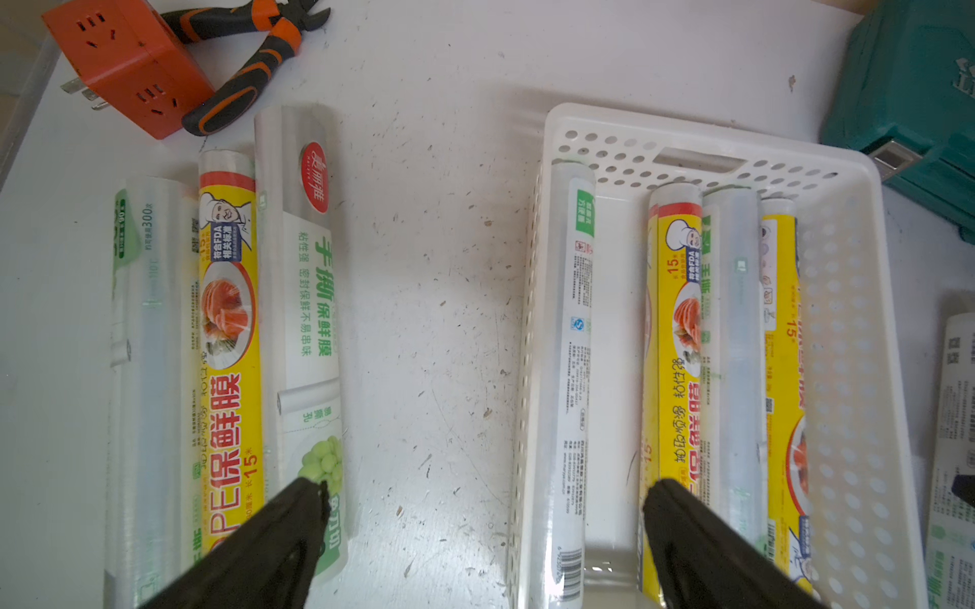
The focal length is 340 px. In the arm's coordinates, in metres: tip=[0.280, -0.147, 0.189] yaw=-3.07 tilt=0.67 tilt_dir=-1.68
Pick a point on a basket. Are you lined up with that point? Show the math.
Basket: at (641, 150)
Where the gripper would land, going straight down: (453, 415)
Gap right in the image ~ 0.134 m
Gap up in the image ~ 0.184 m
Image right, in the arm's axes = (cos(yaw), sin(yaw)) = (cos(-3.07), sin(-3.07)) = (-0.997, -0.072)
Image up, in the arm's axes = (-sin(yaw), cos(yaw)) = (0.072, -0.997)
Move = gap right * image right + gap up * image up = 0.134 * (-0.997, -0.072) + 0.184 * (0.072, -0.997) = (-0.120, -0.193) m
Goal = tip + move = (0.280, -0.147) + (-0.120, -0.193) = (0.160, -0.340) m
Length of the move = sqrt((-0.120)**2 + (-0.193)**2) = 0.227 m
Lined up (within 0.02 m)? 0.227 >= 0.02, so no
